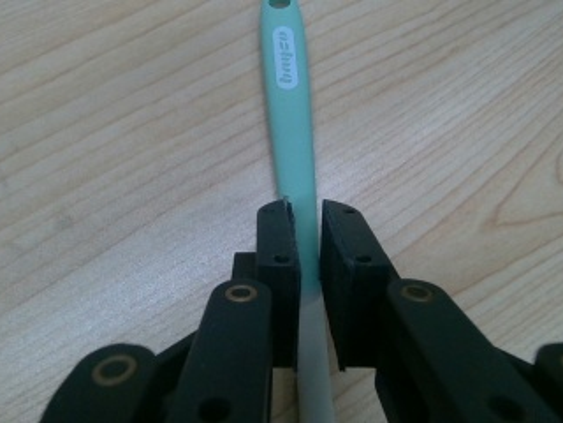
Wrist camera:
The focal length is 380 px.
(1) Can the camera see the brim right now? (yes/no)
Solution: no
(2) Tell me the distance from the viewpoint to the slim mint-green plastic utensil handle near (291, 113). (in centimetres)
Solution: Its depth is about 10.3 cm.
